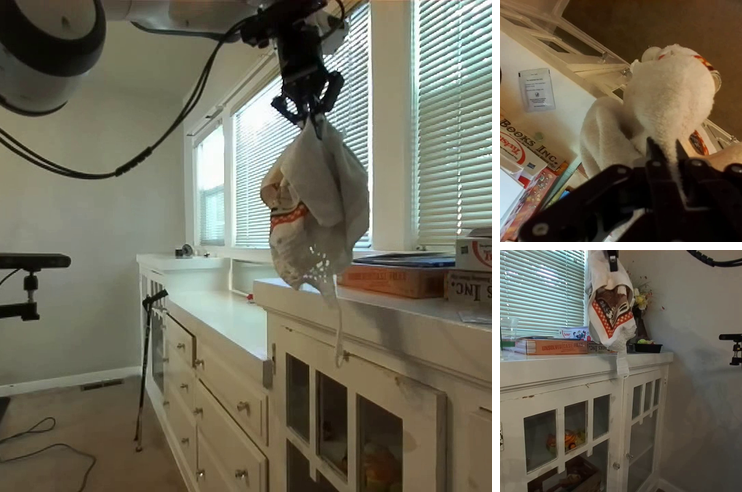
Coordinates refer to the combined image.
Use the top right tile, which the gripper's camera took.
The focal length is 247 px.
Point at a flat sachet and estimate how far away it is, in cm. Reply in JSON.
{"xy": [537, 90], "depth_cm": 46.9}
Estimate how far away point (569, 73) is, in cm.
47.0
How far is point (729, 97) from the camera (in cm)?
142.7
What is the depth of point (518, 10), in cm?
98.3
